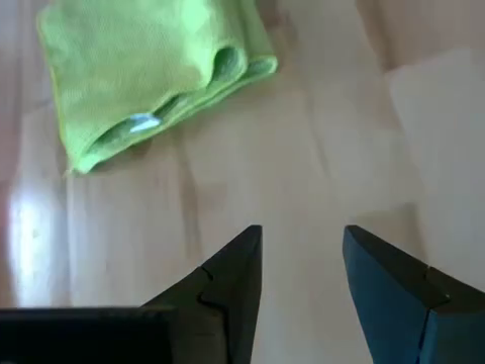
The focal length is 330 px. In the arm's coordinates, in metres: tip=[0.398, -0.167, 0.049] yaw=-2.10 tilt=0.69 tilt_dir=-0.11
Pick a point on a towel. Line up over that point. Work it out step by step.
Towel: pixel (149, 57)
Spot straight below the gripper: (335, 253)
Offset right in the picture ≈ -0.110 m
Offset up in the picture ≈ 0.125 m
Picture right, in the arm's axes = (cos(yaw), sin(yaw)) = (cos(-2.10), sin(-2.10)) = (-0.505, -0.863)
Picture up, in the arm's axes = (-sin(yaw), cos(yaw)) = (0.863, -0.505)
Move = offset right * picture right + offset up * picture up = -0.110 * (-0.505, -0.863) + 0.125 * (0.863, -0.505) = (0.163, 0.032) m
Goal = tip + move = (0.398, -0.167) + (0.163, 0.032) = (0.561, -0.135) m
Length of the move = sqrt(0.163^2 + 0.032^2) = 0.166 m
Lined up before moving (within 0.02 m)? 0.166 >= 0.02, so no
